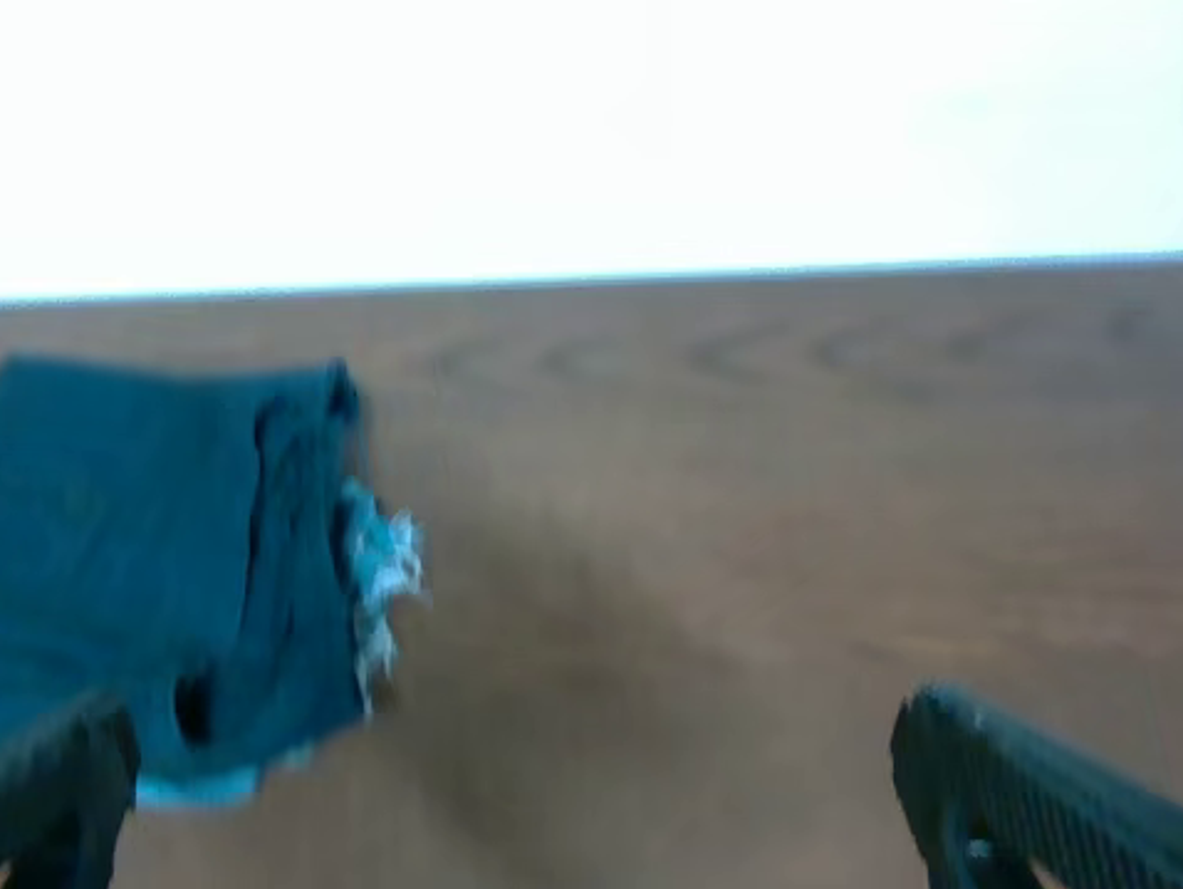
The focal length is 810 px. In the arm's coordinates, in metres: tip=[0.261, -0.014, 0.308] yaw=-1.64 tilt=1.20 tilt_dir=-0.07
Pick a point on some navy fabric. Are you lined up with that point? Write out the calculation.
Navy fabric: pixel (97, 555)
Where the gripper would land if it went straight down: below the picture
Offset right in the picture ≈ -0.215 m
Offset up in the picture ≈ 0.197 m
Picture right, in the arm's axes = (cos(yaw), sin(yaw)) = (cos(-1.64), sin(-1.64)) = (-0.069, -0.998)
Picture up, in the arm's axes = (-sin(yaw), cos(yaw)) = (0.998, -0.069)
Move = offset right × picture right + offset up × picture up = -0.215 × (-0.069, -0.998) + 0.197 × (0.998, -0.069) = (0.211, 0.201) m
New position = tip + move = (0.261, -0.014) + (0.211, 0.201) = (0.472, 0.187) m
Length of the move = √(0.211² + 0.201²) = 0.291 m
Lined up (within 0.02 m)? 0.291 ≥ 0.02, so no
